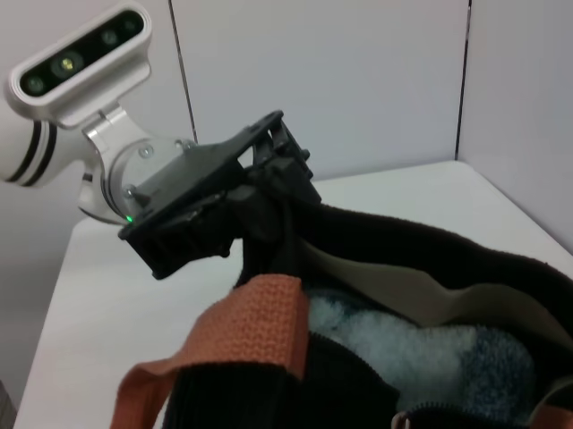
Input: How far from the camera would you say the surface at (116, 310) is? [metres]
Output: 0.640
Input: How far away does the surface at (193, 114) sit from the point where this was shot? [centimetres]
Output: 79.7
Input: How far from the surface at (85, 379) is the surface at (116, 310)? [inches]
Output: 4.1
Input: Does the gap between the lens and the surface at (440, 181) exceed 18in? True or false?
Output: true
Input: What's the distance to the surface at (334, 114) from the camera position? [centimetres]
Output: 83.1
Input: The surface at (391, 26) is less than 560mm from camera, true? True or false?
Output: false
